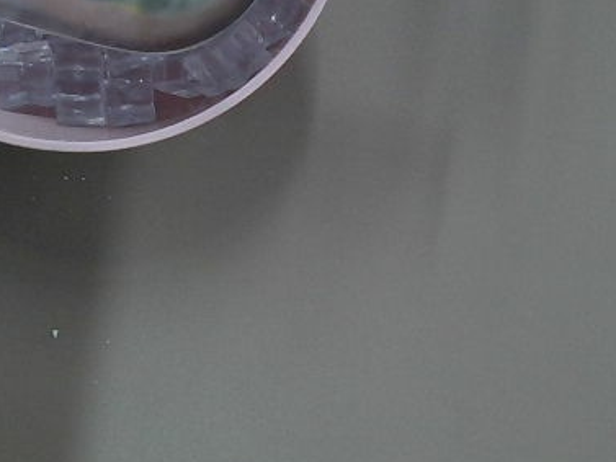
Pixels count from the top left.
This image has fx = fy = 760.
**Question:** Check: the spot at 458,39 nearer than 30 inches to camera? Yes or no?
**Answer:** yes

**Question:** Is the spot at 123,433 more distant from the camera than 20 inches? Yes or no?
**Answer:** no

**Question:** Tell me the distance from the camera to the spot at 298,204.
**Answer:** 14.5 inches

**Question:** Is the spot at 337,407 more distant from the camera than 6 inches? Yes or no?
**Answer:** yes

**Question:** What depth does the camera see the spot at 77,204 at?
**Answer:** 14.0 inches

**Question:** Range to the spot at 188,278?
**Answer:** 14.3 inches

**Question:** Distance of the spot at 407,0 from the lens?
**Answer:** 14.7 inches

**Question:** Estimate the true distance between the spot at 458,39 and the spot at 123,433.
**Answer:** 9.9 inches

